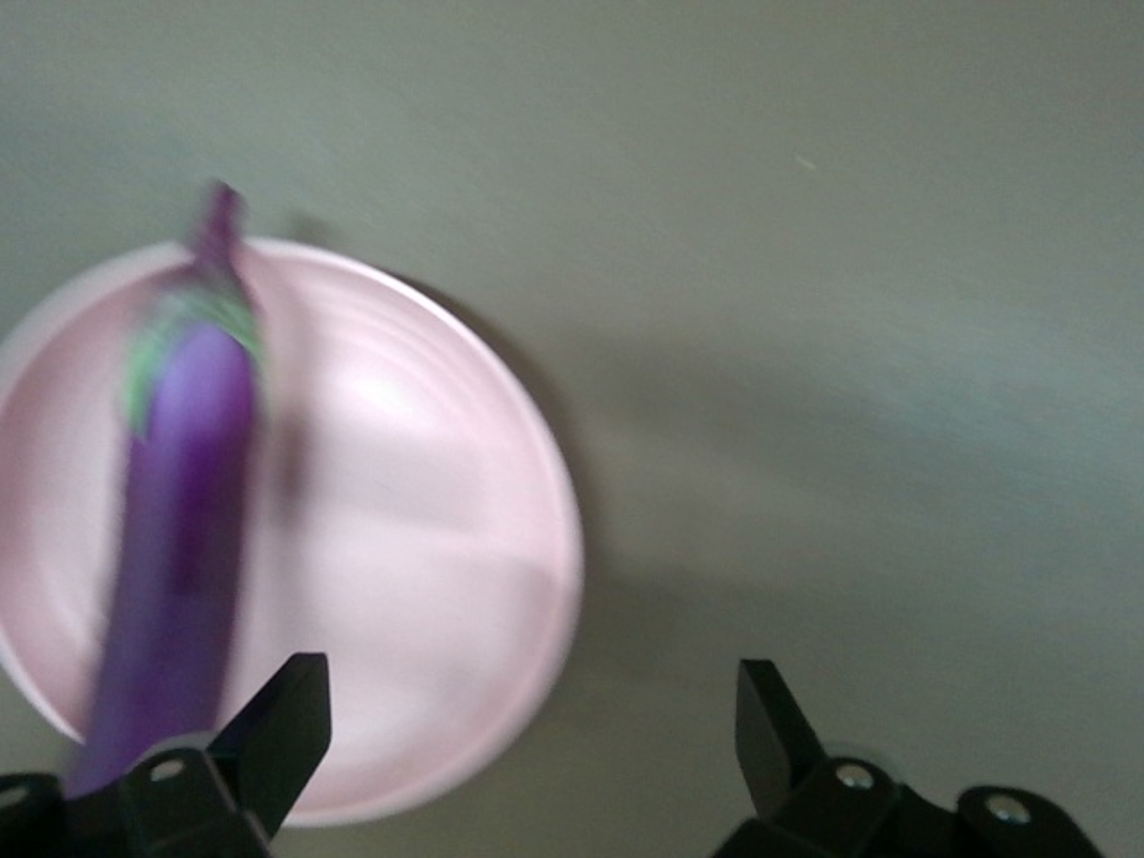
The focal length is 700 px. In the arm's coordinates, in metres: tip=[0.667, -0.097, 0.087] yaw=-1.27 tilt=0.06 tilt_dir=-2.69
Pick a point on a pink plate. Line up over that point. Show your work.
Pink plate: at (410, 538)
Where the gripper would land: (544, 593)
Gap right in the picture: about -0.047 m
Gap up in the picture: about 0.016 m
Picture right, in the arm's axes = (cos(yaw), sin(yaw)) = (cos(-1.27), sin(-1.27)) = (0.296, -0.955)
Picture up, in the arm's axes = (-sin(yaw), cos(yaw)) = (0.955, 0.296)
Move = gap right * picture right + gap up * picture up = -0.047 * (0.296, -0.955) + 0.016 * (0.955, 0.296) = (0.001, 0.050) m
New position = tip + move = (0.667, -0.097) + (0.001, 0.050) = (0.668, -0.047) m
Length of the move = sqrt(0.001^2 + 0.050^2) = 0.050 m
Already lined up (within 0.02 m)? 0.050 >= 0.02, so no
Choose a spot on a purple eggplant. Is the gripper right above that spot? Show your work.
Purple eggplant: at (177, 519)
Where the gripper would land: (544, 593)
Gap right in the picture: about -0.099 m
Gap up in the picture: about 0.037 m
Picture right, in the arm's axes = (cos(yaw), sin(yaw)) = (cos(-1.27), sin(-1.27)) = (0.296, -0.955)
Picture up, in the arm's axes = (-sin(yaw), cos(yaw)) = (0.955, 0.296)
Move = gap right * picture right + gap up * picture up = -0.099 * (0.296, -0.955) + 0.037 * (0.955, 0.296) = (0.006, 0.105) m
New position = tip + move = (0.667, -0.097) + (0.006, 0.105) = (0.673, 0.008) m
Length of the move = sqrt(0.006^2 + 0.105^2) = 0.105 m
Lined up (within 0.02 m)? 0.105 >= 0.02, so no
